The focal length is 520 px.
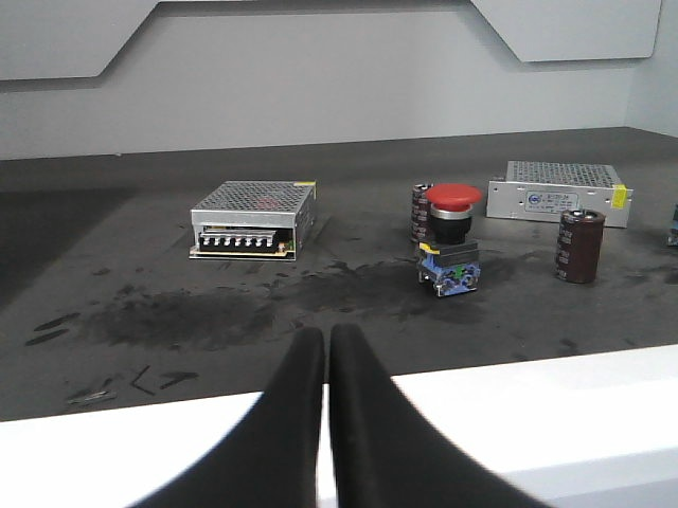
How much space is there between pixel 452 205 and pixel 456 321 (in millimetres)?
79

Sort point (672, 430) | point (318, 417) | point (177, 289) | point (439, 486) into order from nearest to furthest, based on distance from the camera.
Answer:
1. point (439, 486)
2. point (318, 417)
3. point (672, 430)
4. point (177, 289)

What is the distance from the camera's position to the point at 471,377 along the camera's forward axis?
257mm

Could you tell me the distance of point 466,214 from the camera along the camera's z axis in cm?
36.6

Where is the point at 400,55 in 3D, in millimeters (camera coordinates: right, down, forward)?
(131, -313, 938)

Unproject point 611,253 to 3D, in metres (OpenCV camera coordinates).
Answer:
(0.244, 0.020, 0.452)

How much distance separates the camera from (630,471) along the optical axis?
22.1 cm

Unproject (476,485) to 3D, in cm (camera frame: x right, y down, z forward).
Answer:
(1.8, 3.0, 6.2)

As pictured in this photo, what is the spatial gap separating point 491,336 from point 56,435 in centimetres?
24.6

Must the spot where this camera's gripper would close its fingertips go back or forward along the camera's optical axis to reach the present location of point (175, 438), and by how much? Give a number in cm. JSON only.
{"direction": "forward", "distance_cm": 10.3}

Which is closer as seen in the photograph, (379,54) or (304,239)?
(304,239)

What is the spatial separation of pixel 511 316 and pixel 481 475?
1.018 ft

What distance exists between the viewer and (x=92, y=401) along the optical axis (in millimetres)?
283

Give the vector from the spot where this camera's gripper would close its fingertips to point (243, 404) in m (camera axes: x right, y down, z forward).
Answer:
(-0.039, 0.051, 0.121)

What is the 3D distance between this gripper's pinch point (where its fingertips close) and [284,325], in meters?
0.24

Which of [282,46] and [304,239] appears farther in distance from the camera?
[282,46]

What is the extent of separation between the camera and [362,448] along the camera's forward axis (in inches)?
2.83

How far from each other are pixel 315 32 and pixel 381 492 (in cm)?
91.7

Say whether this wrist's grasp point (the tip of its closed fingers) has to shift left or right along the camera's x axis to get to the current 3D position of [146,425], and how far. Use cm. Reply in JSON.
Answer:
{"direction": "left", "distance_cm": 8.0}

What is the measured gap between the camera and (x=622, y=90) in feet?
3.41

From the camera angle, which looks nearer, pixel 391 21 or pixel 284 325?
pixel 284 325

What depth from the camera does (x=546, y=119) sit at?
1.04 m

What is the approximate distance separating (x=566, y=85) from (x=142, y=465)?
103.4cm

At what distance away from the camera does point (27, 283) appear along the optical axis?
16.85 inches

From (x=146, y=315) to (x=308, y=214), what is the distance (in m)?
0.20

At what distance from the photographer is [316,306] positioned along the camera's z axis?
0.38 metres

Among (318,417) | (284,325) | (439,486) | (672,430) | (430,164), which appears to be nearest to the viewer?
(439,486)
